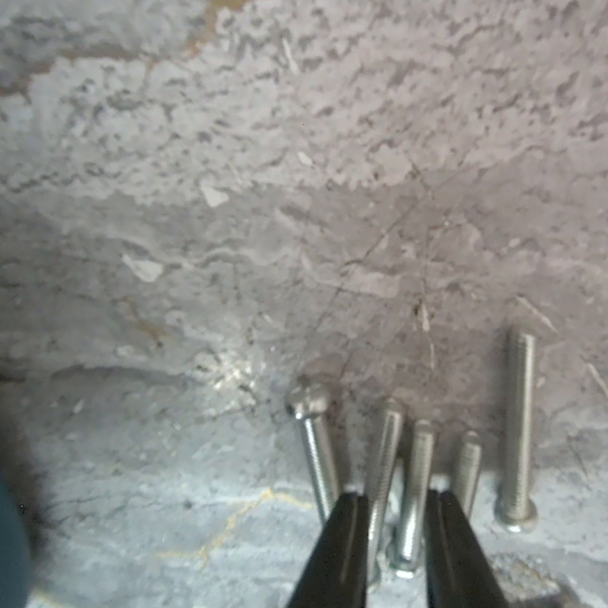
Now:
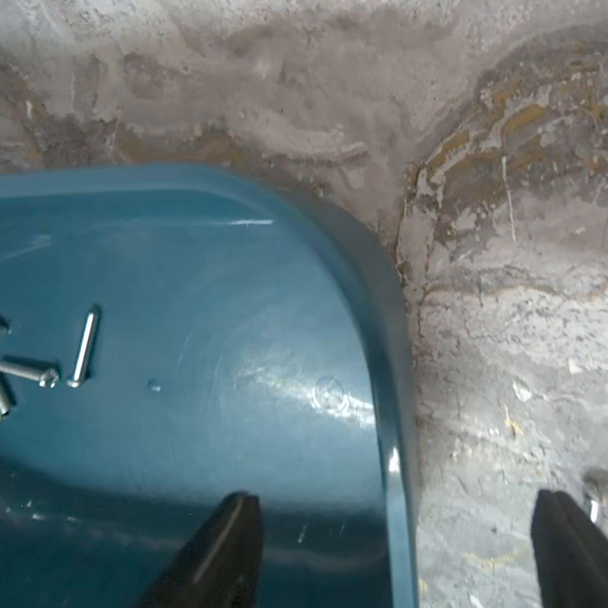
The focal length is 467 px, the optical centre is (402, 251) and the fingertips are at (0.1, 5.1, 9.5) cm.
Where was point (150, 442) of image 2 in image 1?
out of view
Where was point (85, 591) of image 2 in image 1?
out of view
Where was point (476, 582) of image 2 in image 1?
[193, 587]
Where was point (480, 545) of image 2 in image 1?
[177, 534]
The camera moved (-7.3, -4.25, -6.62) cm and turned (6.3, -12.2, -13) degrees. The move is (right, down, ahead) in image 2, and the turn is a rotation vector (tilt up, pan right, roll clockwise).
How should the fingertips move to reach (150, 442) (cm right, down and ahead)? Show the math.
Same point in image 1: out of view, so can't triangulate
Depth by eye ≈ 20.3 cm
Right of the camera ≈ -10.9 cm
Down from the camera ≈ 7.8 cm
From the fingertips = (right, down, depth) - fingertips = (-10.9, 7.8, 20.3) - (0.1, 5.1, 9.5) = (-11.0, 2.7, 10.8) cm
Would closing now pinch that exact spot? no
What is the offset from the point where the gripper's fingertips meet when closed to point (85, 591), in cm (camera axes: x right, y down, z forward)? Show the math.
Same point in image 1: out of view, so can't triangulate
Depth by eye ≈ 19.7 cm
Right of the camera ≈ -13.4 cm
Down from the camera ≈ 13.5 cm
From the fingertips = (right, down, depth) - fingertips = (-13.4, 13.5, 19.7) - (0.1, 5.1, 9.5) = (-13.5, 8.4, 10.2) cm
Would closing now pinch that exact spot? no
